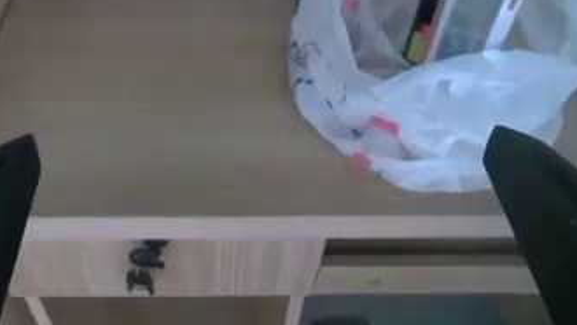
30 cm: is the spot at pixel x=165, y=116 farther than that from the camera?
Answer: Yes
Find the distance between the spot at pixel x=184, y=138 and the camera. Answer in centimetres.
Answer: 44.8
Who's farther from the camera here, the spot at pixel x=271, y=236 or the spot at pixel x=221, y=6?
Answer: spot at pixel x=221, y=6
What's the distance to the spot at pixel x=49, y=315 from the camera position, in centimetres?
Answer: 53.6
